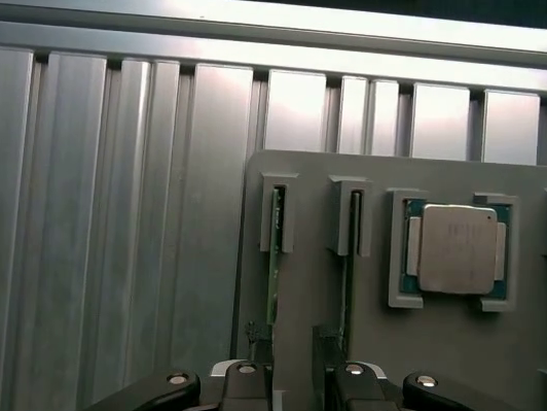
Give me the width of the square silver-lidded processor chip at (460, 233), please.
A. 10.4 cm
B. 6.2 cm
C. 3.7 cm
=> C
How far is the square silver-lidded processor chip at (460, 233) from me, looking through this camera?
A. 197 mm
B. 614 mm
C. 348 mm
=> A
